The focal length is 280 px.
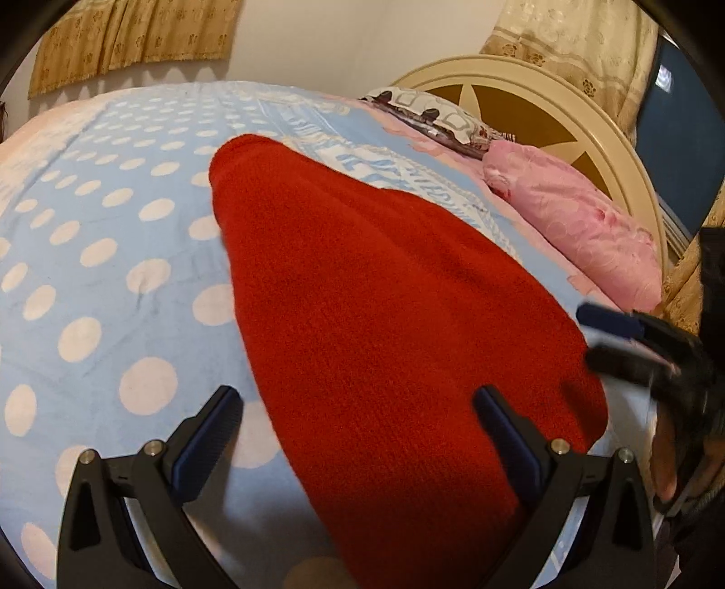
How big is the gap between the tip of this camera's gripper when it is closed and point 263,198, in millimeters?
110

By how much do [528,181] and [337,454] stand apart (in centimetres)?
65.2

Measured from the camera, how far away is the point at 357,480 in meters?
0.08

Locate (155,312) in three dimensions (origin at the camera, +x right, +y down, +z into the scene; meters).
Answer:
(-0.104, 0.002, 0.118)

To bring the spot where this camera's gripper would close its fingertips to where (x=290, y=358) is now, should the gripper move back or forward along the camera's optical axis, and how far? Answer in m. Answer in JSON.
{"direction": "back", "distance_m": 0.027}

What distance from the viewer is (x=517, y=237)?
0.40 meters

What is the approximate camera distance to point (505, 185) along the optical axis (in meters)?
0.52

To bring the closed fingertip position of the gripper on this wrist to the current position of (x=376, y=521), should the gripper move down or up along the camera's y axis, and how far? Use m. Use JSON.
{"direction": "down", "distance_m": 0.036}

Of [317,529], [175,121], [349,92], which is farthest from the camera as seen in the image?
[349,92]

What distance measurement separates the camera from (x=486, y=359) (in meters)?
0.13

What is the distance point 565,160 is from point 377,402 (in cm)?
114.5

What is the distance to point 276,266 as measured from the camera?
0.12 meters

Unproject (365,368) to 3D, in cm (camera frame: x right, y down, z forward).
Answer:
(0.4, 2.1, 9.8)

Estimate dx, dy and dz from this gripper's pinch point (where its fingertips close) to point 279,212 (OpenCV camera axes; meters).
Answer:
(-0.039, -0.085, 0.004)

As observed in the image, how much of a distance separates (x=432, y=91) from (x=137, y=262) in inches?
61.80

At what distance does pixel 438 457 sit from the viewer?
7.9 cm

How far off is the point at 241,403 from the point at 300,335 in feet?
0.13

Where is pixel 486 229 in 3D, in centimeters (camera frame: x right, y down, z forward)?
(19.3, -11.6, 35.9)

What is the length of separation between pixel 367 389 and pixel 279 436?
40mm

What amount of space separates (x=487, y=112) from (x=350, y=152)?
1021 mm

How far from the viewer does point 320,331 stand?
0.10 meters

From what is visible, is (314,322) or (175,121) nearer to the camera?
(314,322)

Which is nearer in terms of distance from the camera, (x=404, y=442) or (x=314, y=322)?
(x=404, y=442)

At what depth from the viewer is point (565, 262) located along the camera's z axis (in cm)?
42.9

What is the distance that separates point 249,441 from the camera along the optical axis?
98mm

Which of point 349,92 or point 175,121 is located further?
point 349,92

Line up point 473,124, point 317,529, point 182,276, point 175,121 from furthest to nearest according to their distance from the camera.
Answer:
point 473,124 → point 175,121 → point 182,276 → point 317,529
